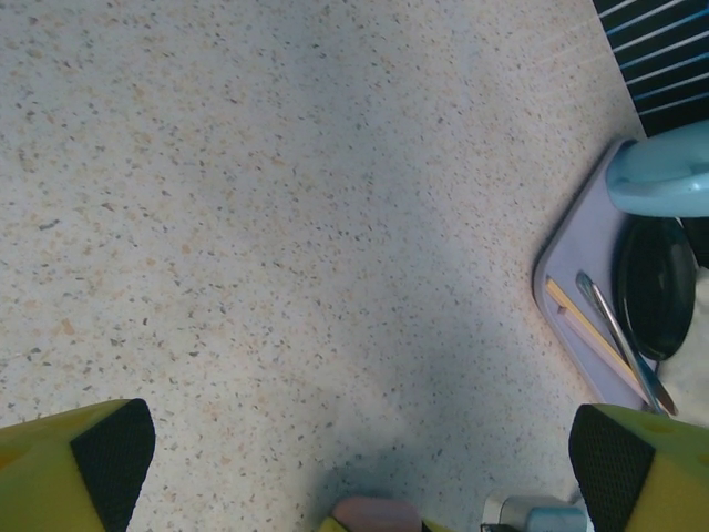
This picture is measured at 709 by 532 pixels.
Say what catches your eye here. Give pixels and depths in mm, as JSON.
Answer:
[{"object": "pink case", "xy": [377, 515], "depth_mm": 245}]

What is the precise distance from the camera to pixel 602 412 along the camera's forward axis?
0.09 meters

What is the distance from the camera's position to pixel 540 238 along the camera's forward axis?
362 mm

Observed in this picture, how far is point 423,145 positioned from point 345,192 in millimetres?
73

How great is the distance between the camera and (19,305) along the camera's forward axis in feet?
0.59

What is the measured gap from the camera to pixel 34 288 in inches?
7.20

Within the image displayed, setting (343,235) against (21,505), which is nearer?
(21,505)

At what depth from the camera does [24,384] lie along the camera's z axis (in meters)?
0.18

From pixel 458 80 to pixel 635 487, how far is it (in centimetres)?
29.8

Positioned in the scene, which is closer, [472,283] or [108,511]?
[108,511]

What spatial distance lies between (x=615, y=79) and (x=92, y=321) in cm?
49.4

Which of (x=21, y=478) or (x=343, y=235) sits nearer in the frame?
(x=21, y=478)

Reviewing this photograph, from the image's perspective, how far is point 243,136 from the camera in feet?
0.76

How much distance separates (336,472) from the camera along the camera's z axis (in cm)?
25.9

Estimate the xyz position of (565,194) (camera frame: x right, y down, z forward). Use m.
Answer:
(0.187, -0.063, 0.381)

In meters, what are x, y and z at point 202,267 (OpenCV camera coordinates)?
(-0.077, 0.001, 0.219)

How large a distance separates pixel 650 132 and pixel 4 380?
1.872ft

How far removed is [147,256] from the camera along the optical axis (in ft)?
0.68
